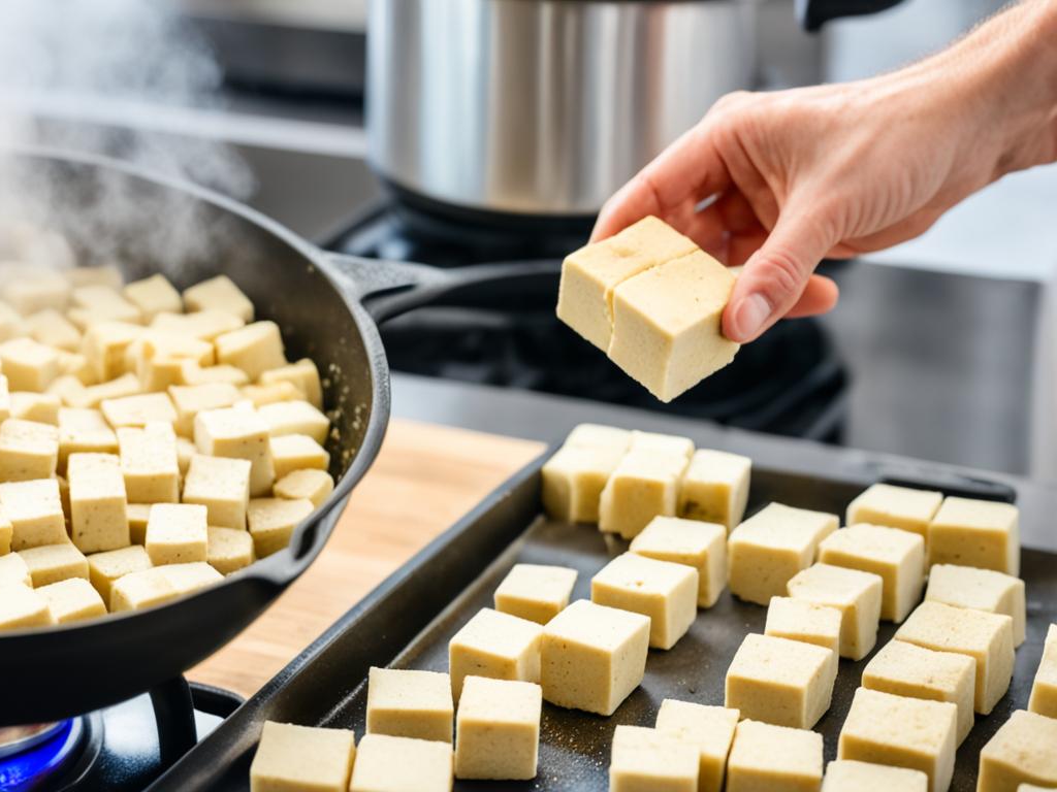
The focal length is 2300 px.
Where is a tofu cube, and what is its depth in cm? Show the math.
Position in the image: (673, 325)
Opposite edges: (645, 387), (703, 253)
Size in the image = sqrt((703 - 645)^2 + (387 - 253)^2) = 146 px
Physical size ≈ 5.3 cm
Depth = focal length * physical size / size in the image = 2300 * 5.3 / 146 = 83.5 cm
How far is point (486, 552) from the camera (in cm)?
94.7
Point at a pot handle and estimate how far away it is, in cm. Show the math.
Position in the image: (423, 281)
Opposite edges: (340, 284), (559, 272)
Size in the image = sqrt((559 - 340)^2 + (284 - 272)^2) = 219 px
Physical size ≈ 8.4 cm
Depth = focal length * physical size / size in the image = 2300 * 8.4 / 219 = 88.2 cm
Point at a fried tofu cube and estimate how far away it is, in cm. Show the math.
Position in the image: (593, 656)
Opposite edges: (548, 700), (640, 614)
Size in the image = sqrt((640 - 548)^2 + (700 - 614)^2) = 126 px
Physical size ≈ 4.7 cm
Depth = focal length * physical size / size in the image = 2300 * 4.7 / 126 = 85.8 cm
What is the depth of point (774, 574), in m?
0.917
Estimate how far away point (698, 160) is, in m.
0.943
